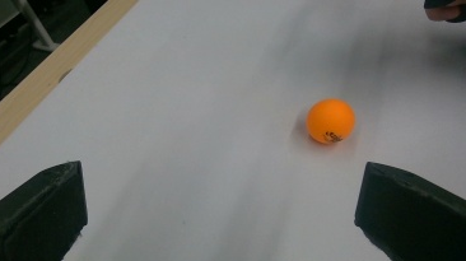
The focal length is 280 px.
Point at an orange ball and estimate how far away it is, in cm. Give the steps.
Pixel: (331, 115)
Edge pixels: (320, 101), (340, 140)
Size in the image = √((340 - 320)² + (140 - 101)²) = 44 px
Actual size ≈ 3.8 cm
Distance from the camera = focal length × actual size / size in the image = 280 × 3.8 / 44 = 24.2 cm
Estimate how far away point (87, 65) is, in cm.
38.7
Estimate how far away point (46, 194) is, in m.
0.067
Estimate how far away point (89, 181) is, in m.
0.279
